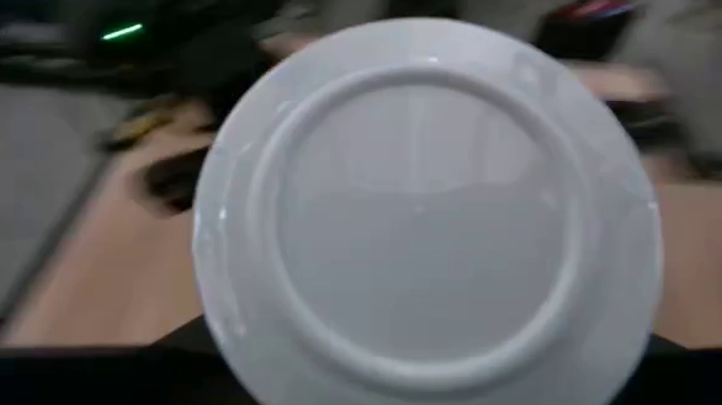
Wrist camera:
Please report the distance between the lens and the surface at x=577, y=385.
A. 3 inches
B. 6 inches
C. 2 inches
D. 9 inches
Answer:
C.
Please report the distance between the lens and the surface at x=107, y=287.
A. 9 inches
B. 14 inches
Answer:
B.
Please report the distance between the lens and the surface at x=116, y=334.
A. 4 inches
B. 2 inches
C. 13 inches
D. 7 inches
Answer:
C.
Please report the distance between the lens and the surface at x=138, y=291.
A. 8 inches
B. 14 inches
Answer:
B.
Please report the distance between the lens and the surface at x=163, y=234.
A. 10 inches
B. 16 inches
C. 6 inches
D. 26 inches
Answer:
B.
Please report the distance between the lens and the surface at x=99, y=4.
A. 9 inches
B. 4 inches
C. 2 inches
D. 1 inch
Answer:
A.
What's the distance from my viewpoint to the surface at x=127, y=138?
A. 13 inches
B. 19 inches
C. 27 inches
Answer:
B.
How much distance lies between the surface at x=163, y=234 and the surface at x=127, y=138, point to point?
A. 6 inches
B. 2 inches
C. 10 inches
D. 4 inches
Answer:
A.
